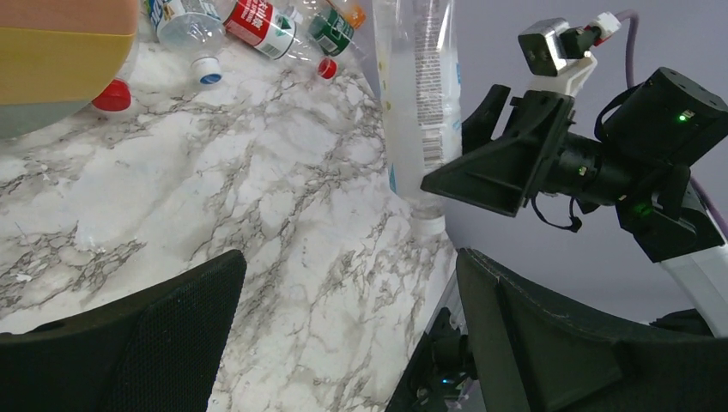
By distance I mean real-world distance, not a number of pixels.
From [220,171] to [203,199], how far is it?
44 millimetres

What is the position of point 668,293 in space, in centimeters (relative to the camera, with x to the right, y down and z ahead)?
(59.5, 16.5, 72.8)

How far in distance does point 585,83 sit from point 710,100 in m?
0.401

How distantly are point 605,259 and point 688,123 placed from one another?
1.827 ft

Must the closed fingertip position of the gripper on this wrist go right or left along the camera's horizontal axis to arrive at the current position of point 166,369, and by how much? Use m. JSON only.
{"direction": "left", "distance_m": 0.042}

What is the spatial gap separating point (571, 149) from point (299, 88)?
43.1 cm

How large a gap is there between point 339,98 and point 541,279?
604 mm

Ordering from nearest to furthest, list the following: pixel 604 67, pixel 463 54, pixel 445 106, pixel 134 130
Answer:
pixel 445 106 → pixel 134 130 → pixel 604 67 → pixel 463 54

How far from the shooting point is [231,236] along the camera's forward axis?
43.7 centimetres

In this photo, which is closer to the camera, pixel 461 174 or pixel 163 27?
pixel 461 174

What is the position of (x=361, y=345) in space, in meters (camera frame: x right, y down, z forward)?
(-0.008, 0.198, 0.546)

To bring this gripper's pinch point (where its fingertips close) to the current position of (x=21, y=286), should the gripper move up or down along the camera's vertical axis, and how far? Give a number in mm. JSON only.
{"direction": "down", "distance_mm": 40}

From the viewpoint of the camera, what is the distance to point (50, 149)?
326mm

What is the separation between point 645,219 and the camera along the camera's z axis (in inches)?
12.96

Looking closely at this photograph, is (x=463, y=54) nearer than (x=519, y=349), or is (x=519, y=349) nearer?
(x=519, y=349)

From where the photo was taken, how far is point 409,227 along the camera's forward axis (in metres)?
0.737

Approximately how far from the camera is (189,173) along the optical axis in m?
0.419

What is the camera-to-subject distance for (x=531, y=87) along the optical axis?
0.328 meters

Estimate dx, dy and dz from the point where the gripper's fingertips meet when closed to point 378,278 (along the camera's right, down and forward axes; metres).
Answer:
(0.025, 0.094, 0.470)

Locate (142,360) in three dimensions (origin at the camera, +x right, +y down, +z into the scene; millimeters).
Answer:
(-50, 33, 81)

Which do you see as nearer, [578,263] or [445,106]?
[445,106]

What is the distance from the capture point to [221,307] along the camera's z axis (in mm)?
125

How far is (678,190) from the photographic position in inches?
12.34

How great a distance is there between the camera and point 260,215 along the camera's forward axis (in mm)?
477

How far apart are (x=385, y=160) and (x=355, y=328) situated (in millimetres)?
337

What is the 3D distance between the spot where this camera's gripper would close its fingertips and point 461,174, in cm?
17.3

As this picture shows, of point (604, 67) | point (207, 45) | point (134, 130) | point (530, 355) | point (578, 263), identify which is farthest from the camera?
point (578, 263)
